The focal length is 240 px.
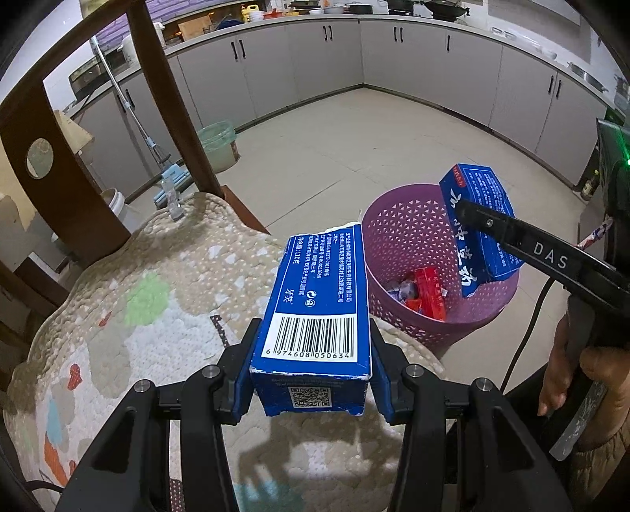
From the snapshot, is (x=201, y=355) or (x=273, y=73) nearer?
(x=201, y=355)

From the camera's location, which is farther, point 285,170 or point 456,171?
point 285,170

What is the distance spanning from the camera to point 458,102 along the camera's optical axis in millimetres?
1250

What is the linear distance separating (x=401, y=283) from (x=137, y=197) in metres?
1.55

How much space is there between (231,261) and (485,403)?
9.63 inches

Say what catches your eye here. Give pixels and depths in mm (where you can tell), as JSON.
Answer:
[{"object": "quilted chair cushion", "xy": [157, 315], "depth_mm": 224}, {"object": "basket", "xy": [398, 236], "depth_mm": 373}, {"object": "blue toothpaste box", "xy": [319, 310], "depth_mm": 105}, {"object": "grey cabinets", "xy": [393, 51]}]

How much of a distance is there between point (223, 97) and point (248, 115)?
0.810 ft

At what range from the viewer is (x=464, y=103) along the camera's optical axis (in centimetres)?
121.6

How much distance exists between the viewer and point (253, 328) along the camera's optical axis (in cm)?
10.4

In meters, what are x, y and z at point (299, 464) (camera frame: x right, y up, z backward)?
(-0.010, -0.150, -0.133)

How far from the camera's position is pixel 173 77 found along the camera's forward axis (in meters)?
0.18

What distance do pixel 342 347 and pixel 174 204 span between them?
344 millimetres

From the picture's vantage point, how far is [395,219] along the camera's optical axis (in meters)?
0.35

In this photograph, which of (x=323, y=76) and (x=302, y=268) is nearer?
(x=302, y=268)

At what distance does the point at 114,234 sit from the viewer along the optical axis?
0.826 feet

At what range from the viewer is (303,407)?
0.304 feet

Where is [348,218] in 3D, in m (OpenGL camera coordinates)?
(0.127, 0.156, -0.862)

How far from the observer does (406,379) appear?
7.1 cm
